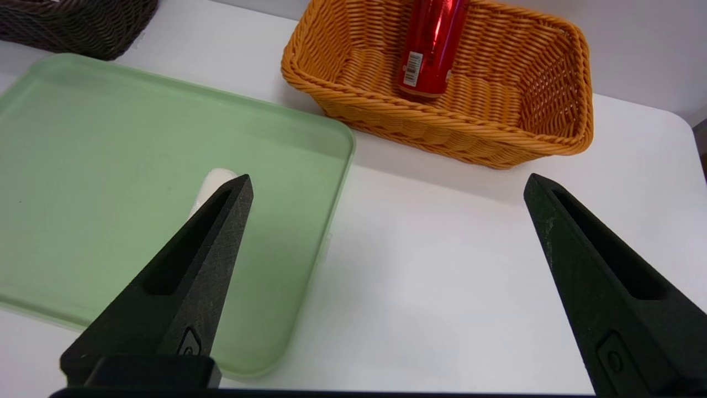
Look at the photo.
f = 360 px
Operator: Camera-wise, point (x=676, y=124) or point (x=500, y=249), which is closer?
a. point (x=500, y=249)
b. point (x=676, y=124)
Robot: a. point (x=500, y=249)
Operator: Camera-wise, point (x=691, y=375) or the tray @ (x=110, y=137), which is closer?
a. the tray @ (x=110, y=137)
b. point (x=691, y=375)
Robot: b. point (x=691, y=375)
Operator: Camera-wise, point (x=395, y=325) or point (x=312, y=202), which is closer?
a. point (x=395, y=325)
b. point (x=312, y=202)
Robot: a. point (x=395, y=325)
